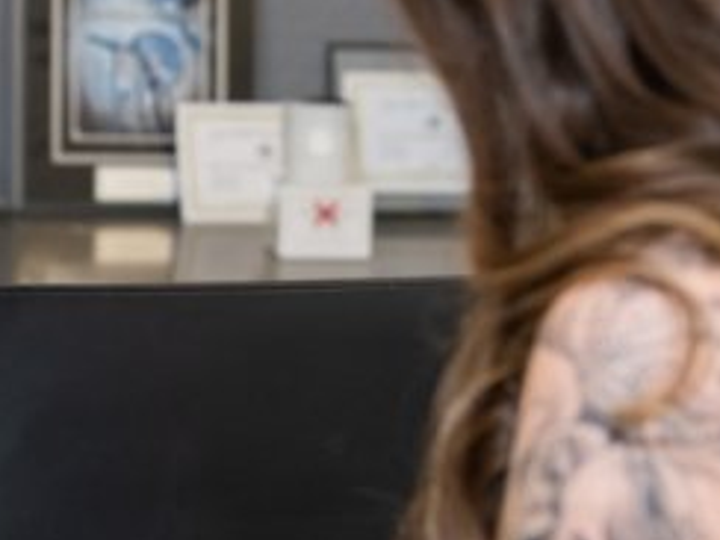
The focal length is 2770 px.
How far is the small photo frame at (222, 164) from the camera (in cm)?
412.5
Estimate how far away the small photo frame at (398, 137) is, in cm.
419.9
